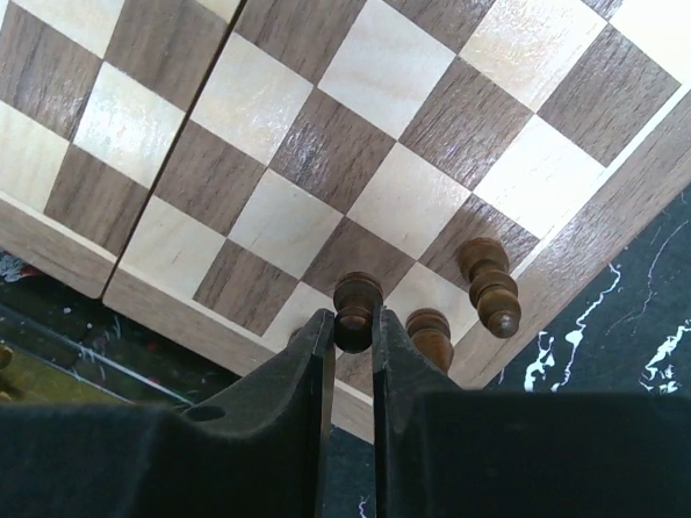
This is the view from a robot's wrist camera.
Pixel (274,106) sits 6.2 inches from the camera.
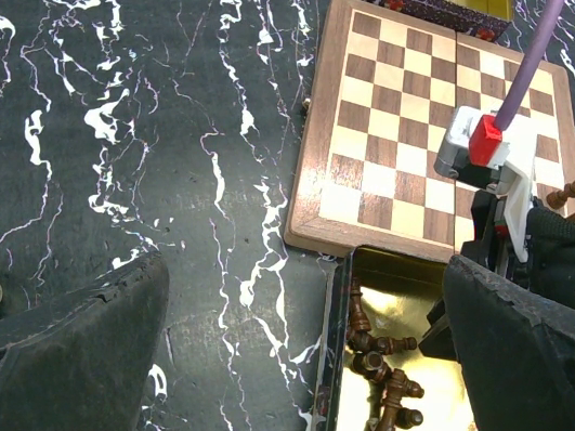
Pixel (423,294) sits 15.6 inches from the camera.
